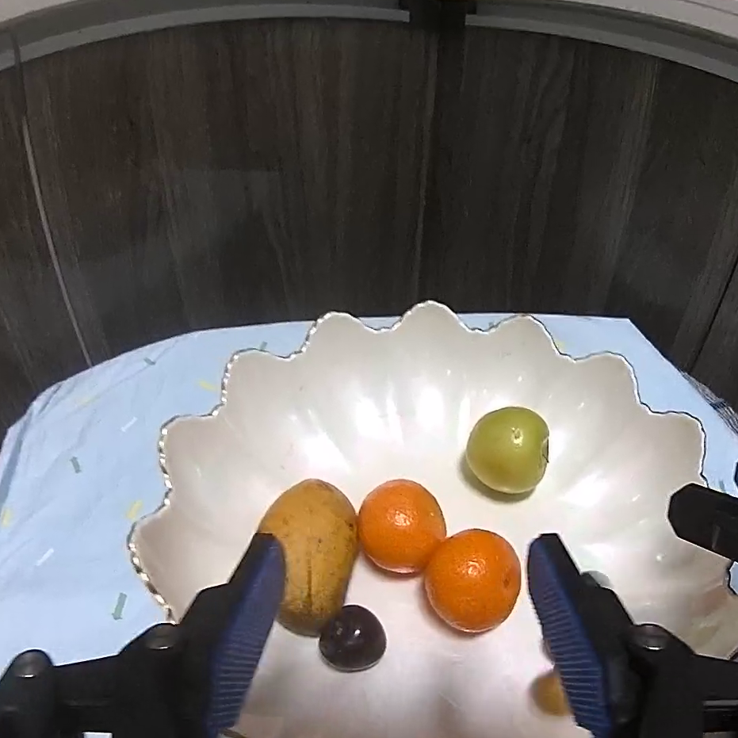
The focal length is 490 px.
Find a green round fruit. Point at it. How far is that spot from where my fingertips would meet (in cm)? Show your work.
Where the fingertips would meet: at (405, 544), depth ≈ 13.1 cm
Green round fruit: at (506, 453), depth ≈ 25.3 cm
Forward = object depth − fingertip depth = 25.3 − 13.1 = 12.2 cm
Right of the fingertips ≈ 5.3 cm
Down from the fingertips ≈ -1.6 cm
Distance = √(forward² + right² + down²) = √(12.2² + 5.3² + (-1.6)²) = 13.4 cm
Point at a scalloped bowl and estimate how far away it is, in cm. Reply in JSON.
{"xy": [440, 736], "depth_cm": 17.6}
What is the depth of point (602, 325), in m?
0.422
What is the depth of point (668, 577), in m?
0.215
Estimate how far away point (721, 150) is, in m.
0.306
